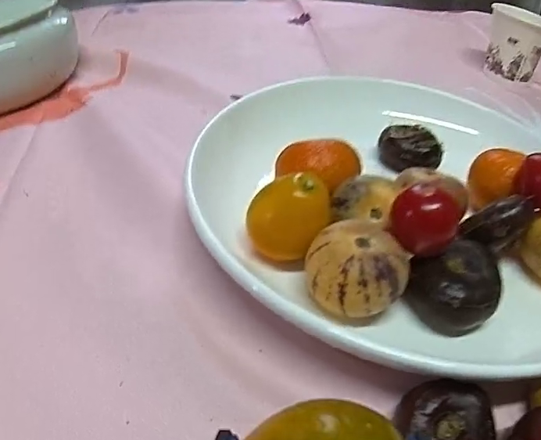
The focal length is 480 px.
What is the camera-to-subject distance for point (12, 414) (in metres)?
0.16

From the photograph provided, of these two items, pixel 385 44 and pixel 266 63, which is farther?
pixel 385 44

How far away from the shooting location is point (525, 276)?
232 mm

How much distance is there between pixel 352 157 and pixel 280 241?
0.07 meters

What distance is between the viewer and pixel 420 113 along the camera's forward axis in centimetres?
34.0

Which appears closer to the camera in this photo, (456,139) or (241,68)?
(456,139)

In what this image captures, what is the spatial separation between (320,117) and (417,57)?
22.2cm

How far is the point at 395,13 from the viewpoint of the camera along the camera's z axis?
602 mm

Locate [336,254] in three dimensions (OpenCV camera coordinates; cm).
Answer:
(2.6, 1.3, 18.7)

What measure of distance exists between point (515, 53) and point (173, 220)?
0.40 m

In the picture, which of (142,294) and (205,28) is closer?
(142,294)

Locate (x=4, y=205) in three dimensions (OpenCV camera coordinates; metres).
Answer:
(-0.162, -0.016, 0.262)

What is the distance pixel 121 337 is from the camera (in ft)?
0.65

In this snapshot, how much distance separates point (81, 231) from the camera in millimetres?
247

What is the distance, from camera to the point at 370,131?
1.071 feet

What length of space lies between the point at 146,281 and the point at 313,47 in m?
0.33

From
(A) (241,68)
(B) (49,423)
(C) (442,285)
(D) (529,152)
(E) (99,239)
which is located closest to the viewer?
(B) (49,423)

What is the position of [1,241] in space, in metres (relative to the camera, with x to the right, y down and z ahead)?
(-0.150, 0.005, 0.239)

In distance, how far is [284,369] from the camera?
19.0cm

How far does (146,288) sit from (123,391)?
5.5cm

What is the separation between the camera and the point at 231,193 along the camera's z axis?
0.841ft

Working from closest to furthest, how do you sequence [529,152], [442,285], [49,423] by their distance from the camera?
[49,423], [442,285], [529,152]

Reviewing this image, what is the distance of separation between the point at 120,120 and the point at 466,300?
0.27m
